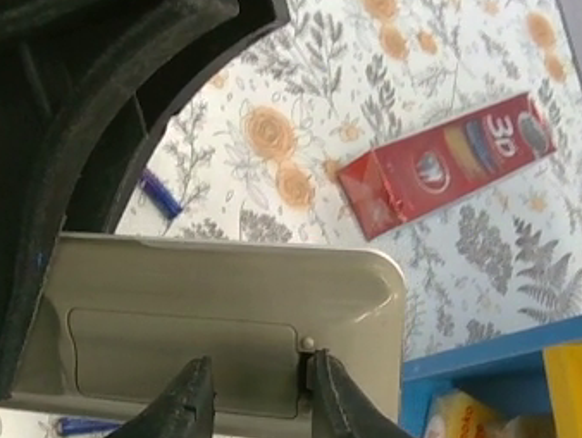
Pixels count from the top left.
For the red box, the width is 53 mm.
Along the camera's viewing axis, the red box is 471 mm out.
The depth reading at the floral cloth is 560 mm.
